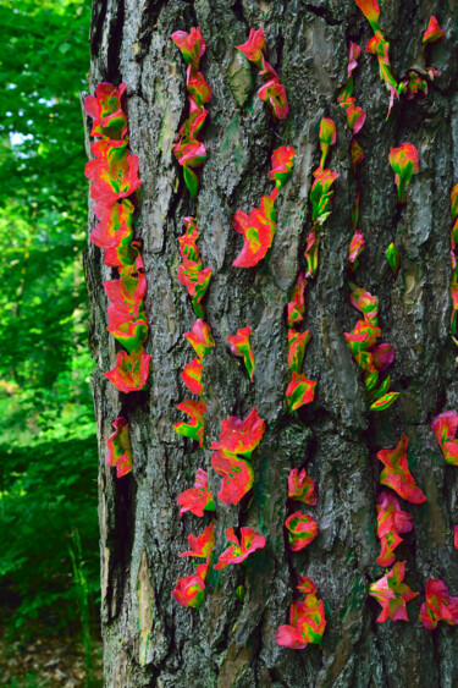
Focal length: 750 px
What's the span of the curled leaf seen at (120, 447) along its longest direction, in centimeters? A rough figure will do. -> Somewhere around 6 cm.
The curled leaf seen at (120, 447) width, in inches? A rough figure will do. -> It's about 1 in across.
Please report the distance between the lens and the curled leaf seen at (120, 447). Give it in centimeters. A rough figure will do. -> I'd estimate 77 cm.
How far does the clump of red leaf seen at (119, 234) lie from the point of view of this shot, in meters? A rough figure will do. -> Its depth is about 0.76 m.
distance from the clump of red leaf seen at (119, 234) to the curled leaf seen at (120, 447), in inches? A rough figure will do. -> Somewhere around 9 in.
